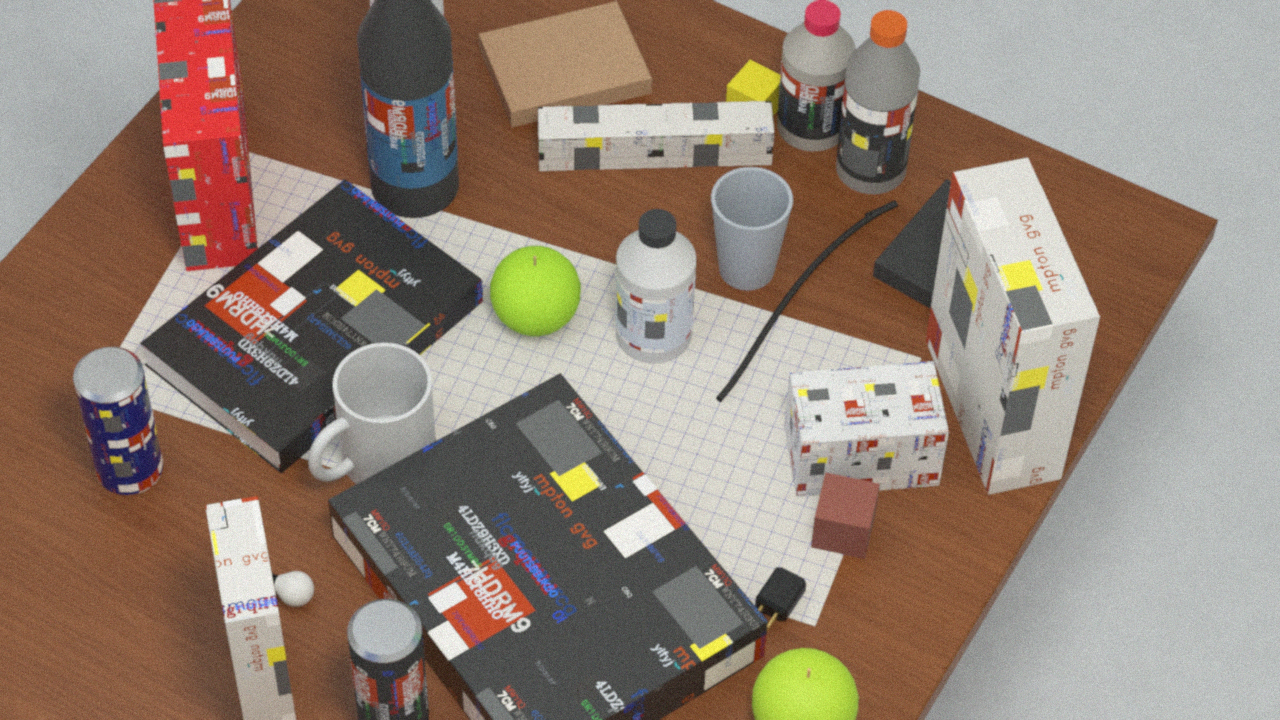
Q: Range to the can near (118, 420) (m)? A rough figure will do. Digits only.
A: 2.2
Q: Does the box near (866, 426) measure wider than 0.04 meters across? (yes/no)
A: Yes
Q: Does the can near (118, 420) fit in 0.041 meters of space side to side? (yes/no)
A: No
